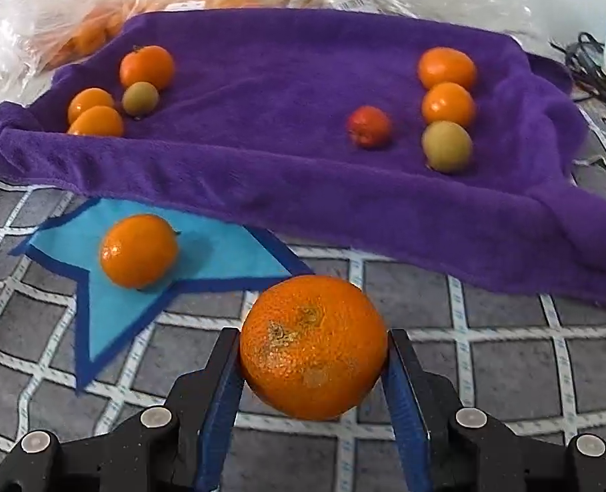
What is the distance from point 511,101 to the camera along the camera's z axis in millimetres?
223

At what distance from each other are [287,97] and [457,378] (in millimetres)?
206

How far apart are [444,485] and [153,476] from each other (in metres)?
0.053

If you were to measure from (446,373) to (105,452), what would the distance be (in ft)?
0.387

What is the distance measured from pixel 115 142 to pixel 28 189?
0.333 ft

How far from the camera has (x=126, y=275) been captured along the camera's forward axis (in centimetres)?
16.0

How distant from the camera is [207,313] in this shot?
0.546ft

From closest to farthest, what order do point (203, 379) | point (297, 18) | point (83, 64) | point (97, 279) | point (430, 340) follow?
point (203, 379), point (430, 340), point (97, 279), point (83, 64), point (297, 18)

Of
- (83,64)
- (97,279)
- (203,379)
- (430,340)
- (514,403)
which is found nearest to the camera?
(203,379)

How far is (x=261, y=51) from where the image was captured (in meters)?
0.316

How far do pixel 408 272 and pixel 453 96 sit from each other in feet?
0.368

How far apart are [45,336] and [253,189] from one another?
0.117 meters

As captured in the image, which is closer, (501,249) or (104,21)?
(501,249)

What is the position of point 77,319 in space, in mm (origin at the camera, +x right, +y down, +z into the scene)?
(-102, 34, 164)

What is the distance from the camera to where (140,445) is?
2.69 inches

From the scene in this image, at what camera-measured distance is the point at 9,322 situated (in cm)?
16.0

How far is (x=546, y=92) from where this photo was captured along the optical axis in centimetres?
19.9

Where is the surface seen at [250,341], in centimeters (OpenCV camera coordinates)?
(-1.4, 2.5, 10.6)

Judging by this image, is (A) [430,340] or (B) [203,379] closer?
(B) [203,379]

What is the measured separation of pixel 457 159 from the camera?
0.640 ft

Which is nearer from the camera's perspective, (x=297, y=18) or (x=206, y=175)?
(x=206, y=175)

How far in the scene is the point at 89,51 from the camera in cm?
38.3

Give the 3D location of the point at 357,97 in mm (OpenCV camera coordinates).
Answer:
(36, -99, 259)
